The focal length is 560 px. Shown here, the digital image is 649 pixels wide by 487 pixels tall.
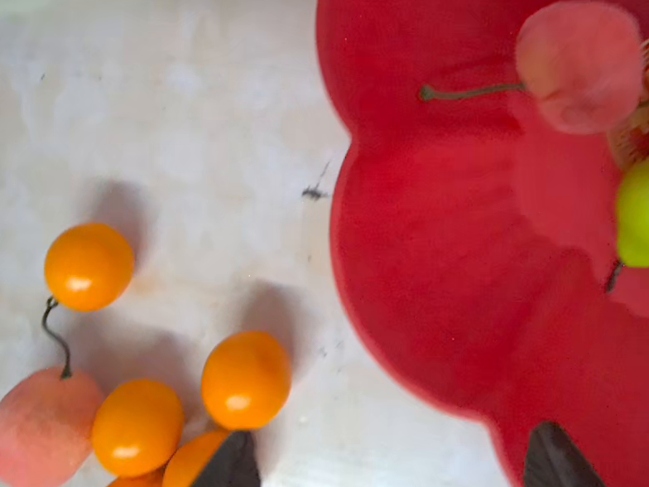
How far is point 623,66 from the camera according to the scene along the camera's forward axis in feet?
0.502

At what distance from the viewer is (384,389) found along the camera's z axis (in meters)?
0.229

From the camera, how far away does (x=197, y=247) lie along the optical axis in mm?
249

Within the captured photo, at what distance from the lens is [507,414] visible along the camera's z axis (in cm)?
16.9

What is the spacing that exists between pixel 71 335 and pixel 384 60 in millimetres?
185

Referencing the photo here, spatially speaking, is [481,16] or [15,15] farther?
[15,15]

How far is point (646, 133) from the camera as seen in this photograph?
18.4 centimetres

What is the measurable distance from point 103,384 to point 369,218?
0.506ft

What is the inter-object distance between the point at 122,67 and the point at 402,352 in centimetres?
17.3

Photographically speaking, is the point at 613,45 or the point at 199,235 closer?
the point at 613,45

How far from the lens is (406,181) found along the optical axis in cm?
18.4

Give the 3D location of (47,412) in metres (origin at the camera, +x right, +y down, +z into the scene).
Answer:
(-0.101, 0.056, 0.237)

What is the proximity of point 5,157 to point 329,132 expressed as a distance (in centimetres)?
15.8

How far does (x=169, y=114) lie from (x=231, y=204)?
1.84 inches

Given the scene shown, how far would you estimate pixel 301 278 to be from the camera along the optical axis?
23.5 cm

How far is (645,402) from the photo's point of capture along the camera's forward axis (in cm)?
17.7

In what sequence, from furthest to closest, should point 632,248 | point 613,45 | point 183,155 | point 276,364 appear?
point 183,155, point 276,364, point 632,248, point 613,45

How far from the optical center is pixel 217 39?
238mm

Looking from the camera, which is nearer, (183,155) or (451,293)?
(451,293)

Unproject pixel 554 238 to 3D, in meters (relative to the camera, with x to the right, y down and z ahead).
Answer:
(0.085, -0.002, 0.200)

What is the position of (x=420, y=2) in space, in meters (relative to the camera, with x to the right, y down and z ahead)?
(0.033, -0.077, 0.179)

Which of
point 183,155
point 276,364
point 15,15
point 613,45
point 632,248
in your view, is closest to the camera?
point 613,45

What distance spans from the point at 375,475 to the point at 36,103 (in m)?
0.213
